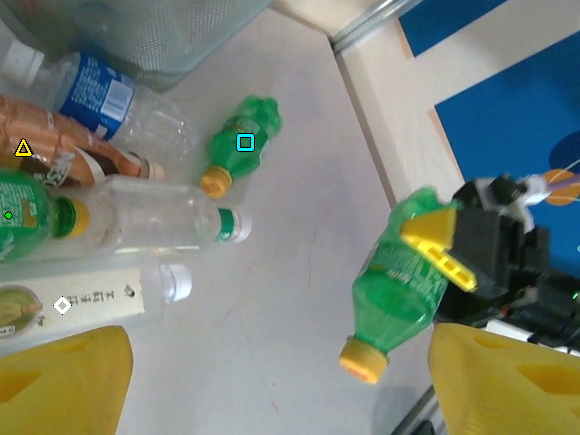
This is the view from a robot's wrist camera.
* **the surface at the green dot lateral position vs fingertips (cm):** left by 15
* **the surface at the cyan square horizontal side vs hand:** left
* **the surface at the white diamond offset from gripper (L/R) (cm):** left by 13
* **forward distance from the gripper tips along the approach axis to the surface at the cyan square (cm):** 33
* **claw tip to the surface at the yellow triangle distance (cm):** 24
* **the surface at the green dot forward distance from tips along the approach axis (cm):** 12
